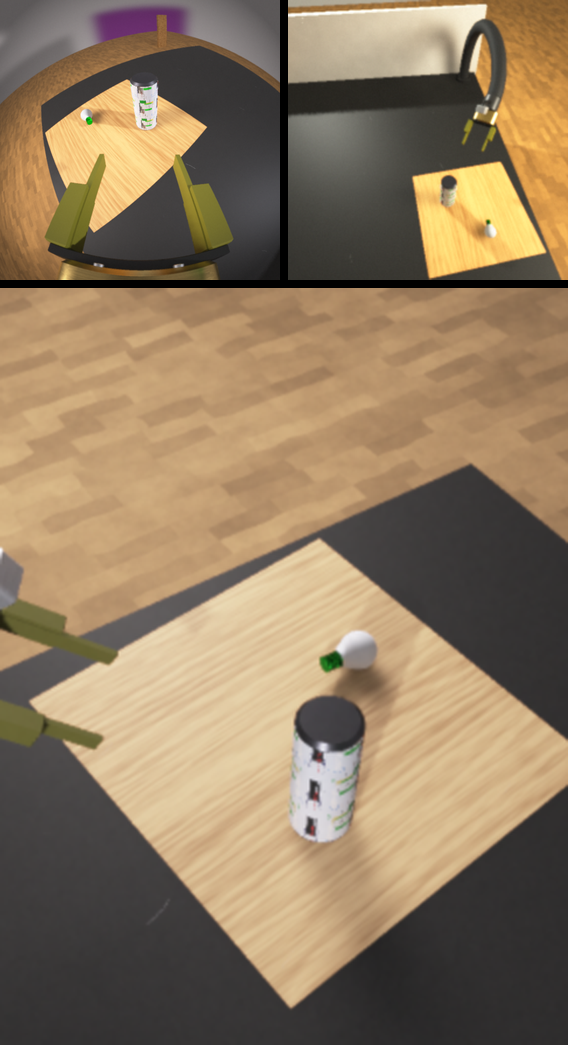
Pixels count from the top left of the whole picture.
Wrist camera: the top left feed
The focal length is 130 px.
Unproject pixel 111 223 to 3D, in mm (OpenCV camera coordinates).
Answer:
(-55, 160, 204)

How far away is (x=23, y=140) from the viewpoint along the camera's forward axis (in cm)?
116.9

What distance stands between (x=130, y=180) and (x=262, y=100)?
656 millimetres

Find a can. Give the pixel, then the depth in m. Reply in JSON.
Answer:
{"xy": [145, 99], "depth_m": 0.231}

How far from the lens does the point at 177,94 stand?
1.282ft

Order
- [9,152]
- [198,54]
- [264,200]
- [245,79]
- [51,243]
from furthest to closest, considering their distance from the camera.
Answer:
[9,152] > [198,54] > [245,79] > [264,200] > [51,243]

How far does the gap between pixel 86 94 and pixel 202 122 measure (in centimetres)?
41.5

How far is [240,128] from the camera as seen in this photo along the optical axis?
0.976 ft

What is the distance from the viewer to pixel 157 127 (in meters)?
0.319

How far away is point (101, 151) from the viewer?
29.3cm

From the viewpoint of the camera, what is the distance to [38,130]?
1227mm

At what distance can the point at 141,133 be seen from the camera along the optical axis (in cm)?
31.1

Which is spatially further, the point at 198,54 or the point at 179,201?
the point at 198,54

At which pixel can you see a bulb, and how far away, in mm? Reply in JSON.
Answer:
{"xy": [86, 116], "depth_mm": 325}

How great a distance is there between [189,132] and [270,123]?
0.374 metres

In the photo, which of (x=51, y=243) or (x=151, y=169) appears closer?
(x=51, y=243)

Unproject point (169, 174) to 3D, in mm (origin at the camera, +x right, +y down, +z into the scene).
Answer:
(61, 72, 250)

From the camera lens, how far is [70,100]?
0.429 metres

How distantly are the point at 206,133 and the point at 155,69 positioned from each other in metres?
0.379
